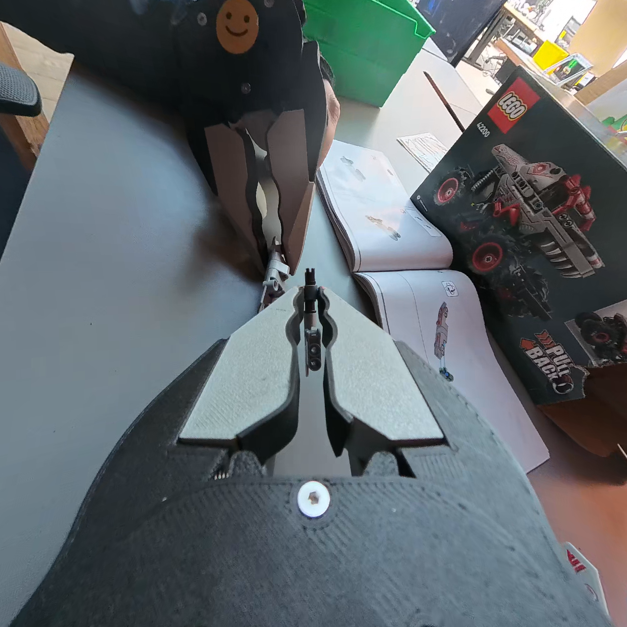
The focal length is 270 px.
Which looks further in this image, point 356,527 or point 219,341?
point 219,341

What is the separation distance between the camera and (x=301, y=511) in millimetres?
48

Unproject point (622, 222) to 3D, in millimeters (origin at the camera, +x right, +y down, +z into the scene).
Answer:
(214, -63, 187)

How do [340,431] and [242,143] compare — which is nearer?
[340,431]

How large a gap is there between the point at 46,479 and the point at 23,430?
0.082ft

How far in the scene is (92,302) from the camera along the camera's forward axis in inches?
6.13

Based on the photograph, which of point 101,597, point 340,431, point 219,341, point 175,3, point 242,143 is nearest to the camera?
point 101,597

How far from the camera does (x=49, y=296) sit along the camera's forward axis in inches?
5.87

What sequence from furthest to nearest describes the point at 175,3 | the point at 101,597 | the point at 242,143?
the point at 175,3, the point at 242,143, the point at 101,597

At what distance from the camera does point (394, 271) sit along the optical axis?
26.4 cm

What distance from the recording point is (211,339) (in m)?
0.171

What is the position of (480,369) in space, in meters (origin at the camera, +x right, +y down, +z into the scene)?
(0.153, 0.051, 0.245)

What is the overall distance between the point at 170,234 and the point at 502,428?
305mm

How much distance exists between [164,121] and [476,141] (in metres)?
0.295

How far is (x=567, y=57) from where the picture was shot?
1493 millimetres

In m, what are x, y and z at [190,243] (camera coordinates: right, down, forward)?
(-0.091, -0.051, 0.198)

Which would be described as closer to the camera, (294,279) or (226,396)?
(226,396)

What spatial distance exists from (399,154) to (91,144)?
36.2 centimetres

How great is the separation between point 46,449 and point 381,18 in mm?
505

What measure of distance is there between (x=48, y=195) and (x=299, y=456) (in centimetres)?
23.3

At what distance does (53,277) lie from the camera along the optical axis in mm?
154

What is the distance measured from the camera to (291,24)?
0.149 meters

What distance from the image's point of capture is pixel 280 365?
0.278ft
